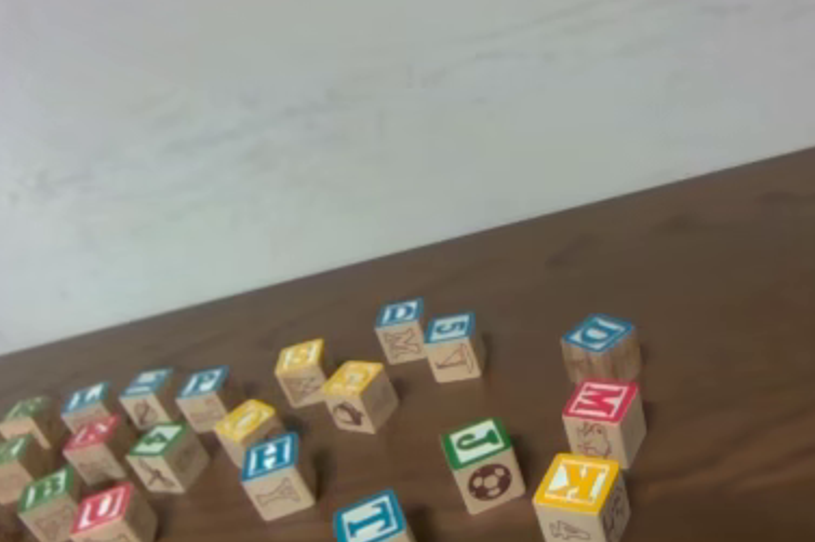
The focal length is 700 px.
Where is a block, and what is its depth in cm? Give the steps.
Position in the image: (578, 499)
Edge pixels: (534, 498), (628, 514)
Apparent span = √((628 - 534)² + (514 - 498)²) = 95 px
Actual span ≈ 4.2 cm
Distance from the camera = focal length × actual span / apparent span = 700 × 4.2 / 95 = 30.9 cm
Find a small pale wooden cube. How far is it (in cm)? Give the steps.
Position in the image: (362, 400)
Edge pixels: (327, 397), (396, 397)
Apparent span = 396 - 327 = 69 px
Actual span ≈ 4.1 cm
Distance from the camera = focal length × actual span / apparent span = 700 × 4.1 / 69 = 41.6 cm
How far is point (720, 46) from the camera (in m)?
0.54
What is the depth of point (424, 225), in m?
0.62
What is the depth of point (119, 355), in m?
0.62
